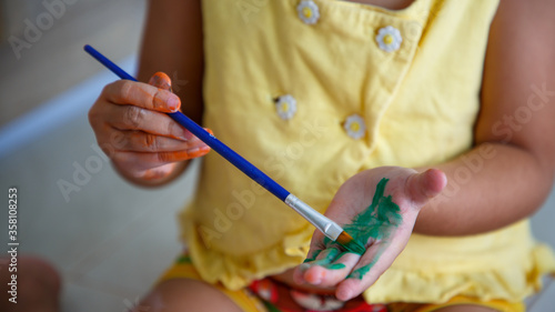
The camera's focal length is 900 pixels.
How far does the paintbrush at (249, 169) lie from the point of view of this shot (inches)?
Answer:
18 inches.
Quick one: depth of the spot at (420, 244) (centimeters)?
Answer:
55 centimeters.
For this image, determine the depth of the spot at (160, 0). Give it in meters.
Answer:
0.59 meters.
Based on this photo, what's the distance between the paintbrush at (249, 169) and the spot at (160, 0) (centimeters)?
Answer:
18 centimeters.
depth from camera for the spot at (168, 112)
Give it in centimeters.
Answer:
48 centimeters.
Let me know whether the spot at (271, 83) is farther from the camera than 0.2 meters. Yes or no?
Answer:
Yes.
